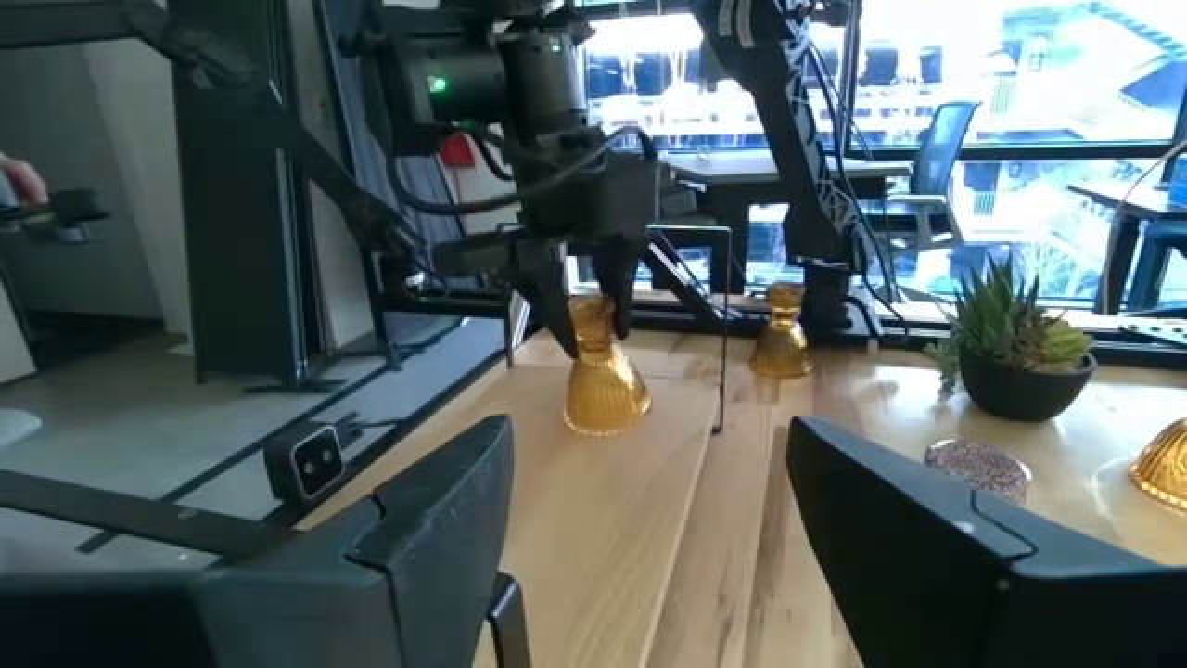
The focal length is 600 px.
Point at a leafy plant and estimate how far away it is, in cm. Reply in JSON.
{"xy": [1004, 327], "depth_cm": 51.6}
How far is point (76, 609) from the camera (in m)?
0.03
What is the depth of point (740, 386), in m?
0.62
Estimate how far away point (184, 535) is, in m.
0.41
